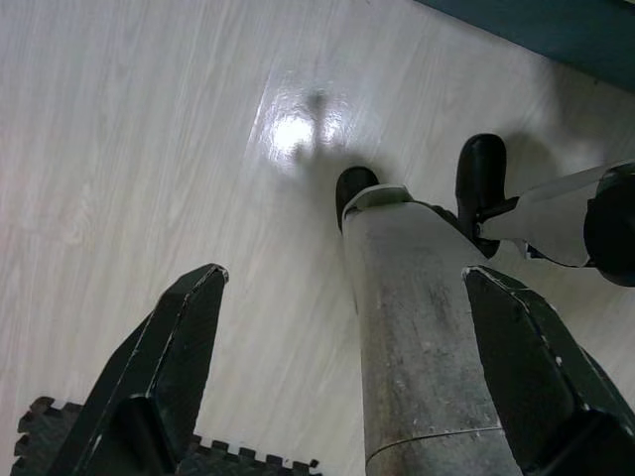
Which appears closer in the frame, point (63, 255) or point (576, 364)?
point (576, 364)

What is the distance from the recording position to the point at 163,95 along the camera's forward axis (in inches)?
22.69

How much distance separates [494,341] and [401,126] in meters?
0.529

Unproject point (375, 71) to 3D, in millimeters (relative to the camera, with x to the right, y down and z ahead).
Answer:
(78, -233, 566)

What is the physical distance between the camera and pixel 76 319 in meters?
0.660

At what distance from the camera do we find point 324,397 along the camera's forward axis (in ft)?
2.303

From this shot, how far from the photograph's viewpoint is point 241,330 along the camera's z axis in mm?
677

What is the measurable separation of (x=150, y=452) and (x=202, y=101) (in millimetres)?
573

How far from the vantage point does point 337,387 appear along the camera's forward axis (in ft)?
2.277

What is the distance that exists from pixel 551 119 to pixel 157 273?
25.12 inches

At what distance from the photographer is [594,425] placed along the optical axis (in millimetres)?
66

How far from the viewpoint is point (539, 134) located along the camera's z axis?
584 millimetres

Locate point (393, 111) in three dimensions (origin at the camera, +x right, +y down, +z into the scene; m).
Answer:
(0.105, -0.180, 0.578)

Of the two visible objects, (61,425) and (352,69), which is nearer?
(352,69)

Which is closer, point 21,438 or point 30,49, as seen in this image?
point 30,49

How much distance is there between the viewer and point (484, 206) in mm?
539

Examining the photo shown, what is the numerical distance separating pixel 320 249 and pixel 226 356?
250mm

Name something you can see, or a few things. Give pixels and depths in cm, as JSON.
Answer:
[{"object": "floor", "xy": [119, 148], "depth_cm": 59.7}]
